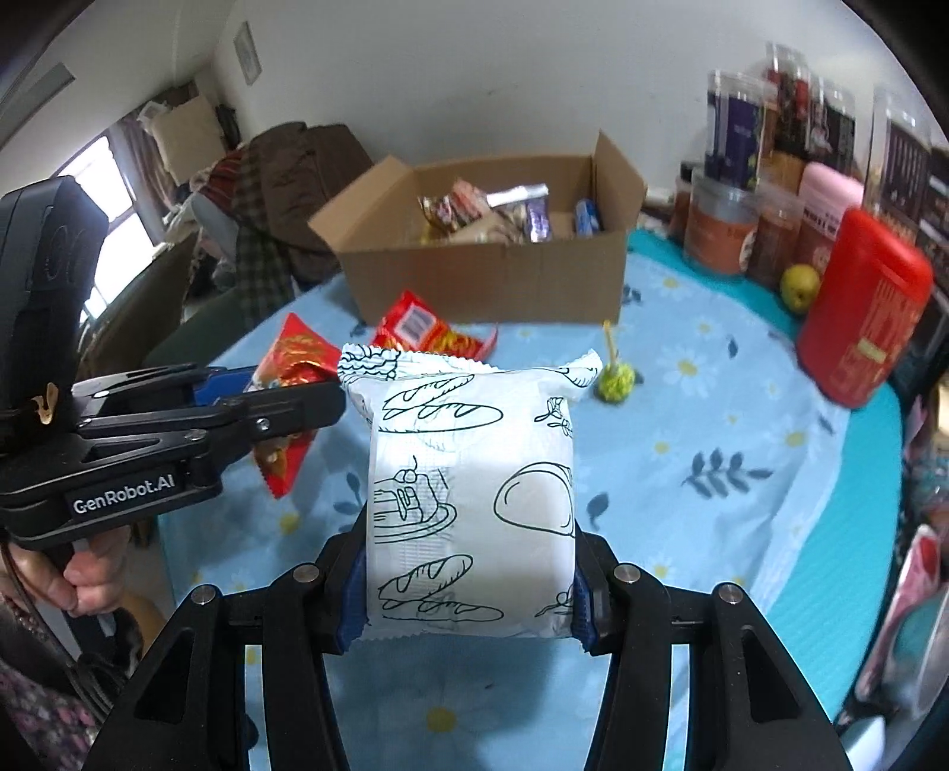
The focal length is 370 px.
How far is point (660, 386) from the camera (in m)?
0.23
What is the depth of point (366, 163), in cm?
73.6
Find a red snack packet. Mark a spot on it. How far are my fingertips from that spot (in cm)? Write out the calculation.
Where the fingertips would meet: at (470, 505), depth ≈ 12.9 cm
Red snack packet: at (410, 325), depth ≈ 25.6 cm
Forward = object depth - fingertip depth = 25.6 - 12.9 = 12.7 cm
Right of the fingertips ≈ -4.2 cm
Down from the fingertips ≈ -9.4 cm
Distance = √(forward² + right² + down²) = √(12.7² + (-4.2)² + (-9.4)²) = 16.3 cm
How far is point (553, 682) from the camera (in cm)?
12.9
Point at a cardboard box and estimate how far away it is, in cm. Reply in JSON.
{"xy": [561, 279], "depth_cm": 24.6}
